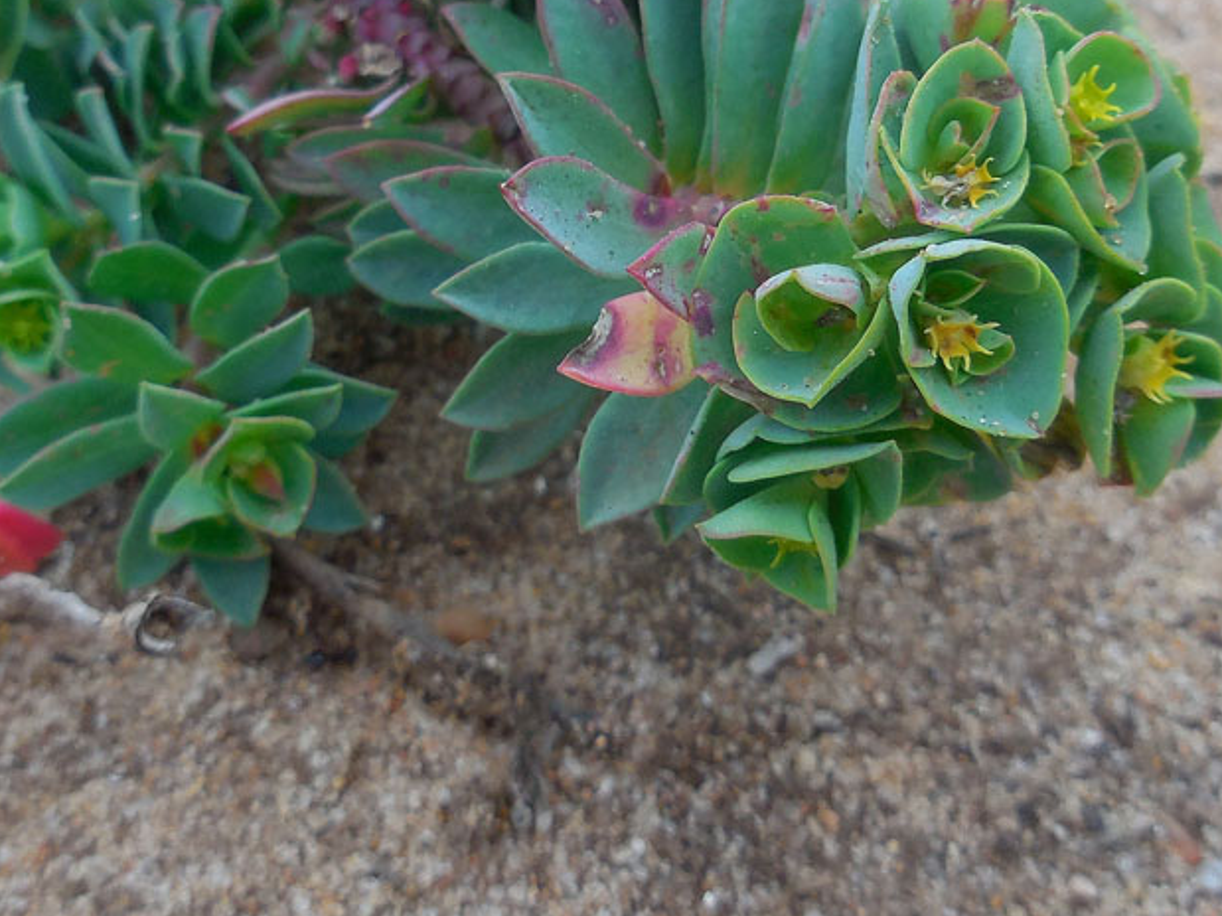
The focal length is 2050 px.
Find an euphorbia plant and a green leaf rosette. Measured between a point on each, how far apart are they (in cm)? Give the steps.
Euphorbia plant: at (419, 135), depth ≈ 13.2 cm
Green leaf rosette: at (980, 332), depth ≈ 10.9 cm
Offset in the image plane ≈ 3.4 cm
Depth offset = 13.2 - 10.9 = 2.3 cm
Total distance = √(offset in the image plane² + depth offset²) = √(3.4² + 2.3²) = 4.1 cm
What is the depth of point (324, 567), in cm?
13.7
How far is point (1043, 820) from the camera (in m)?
0.13
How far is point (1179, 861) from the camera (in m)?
0.13
